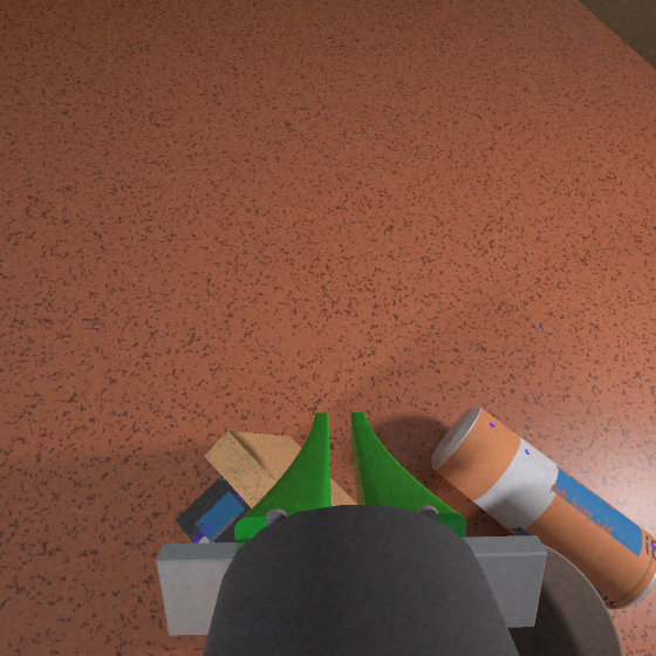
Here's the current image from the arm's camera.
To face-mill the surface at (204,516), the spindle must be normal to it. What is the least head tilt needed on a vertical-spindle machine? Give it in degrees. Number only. 0
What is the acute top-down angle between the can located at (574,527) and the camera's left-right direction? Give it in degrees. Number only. 39
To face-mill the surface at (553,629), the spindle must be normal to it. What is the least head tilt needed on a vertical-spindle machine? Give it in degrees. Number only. 84
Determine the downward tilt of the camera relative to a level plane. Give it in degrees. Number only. 62
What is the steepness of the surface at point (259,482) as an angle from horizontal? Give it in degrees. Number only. 18
